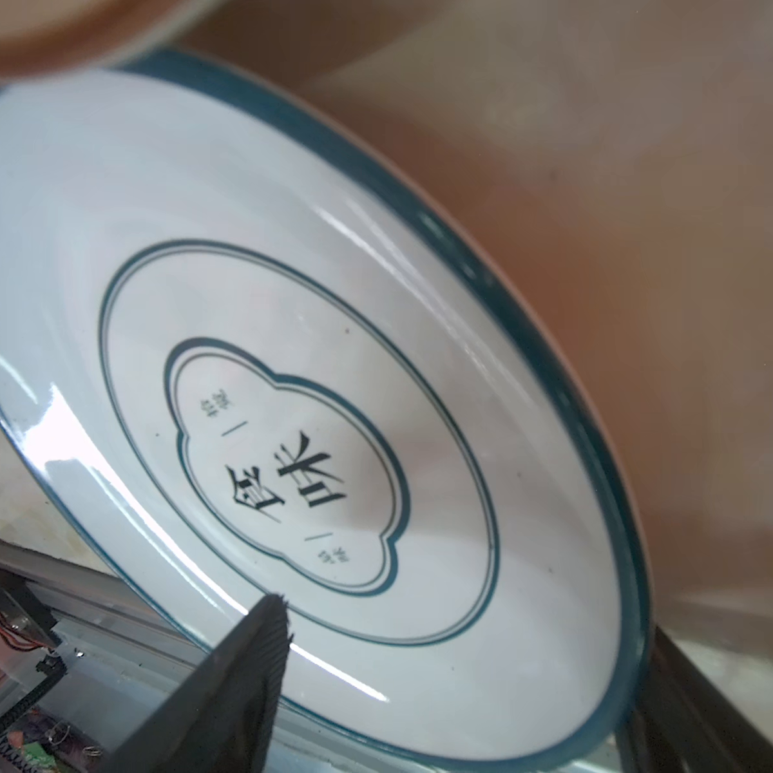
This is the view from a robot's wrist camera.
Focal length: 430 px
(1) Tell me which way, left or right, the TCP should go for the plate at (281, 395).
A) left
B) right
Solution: A
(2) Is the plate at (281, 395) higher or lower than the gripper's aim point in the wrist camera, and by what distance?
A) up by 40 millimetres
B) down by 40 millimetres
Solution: A
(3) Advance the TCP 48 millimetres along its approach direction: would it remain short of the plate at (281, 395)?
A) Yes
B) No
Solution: B
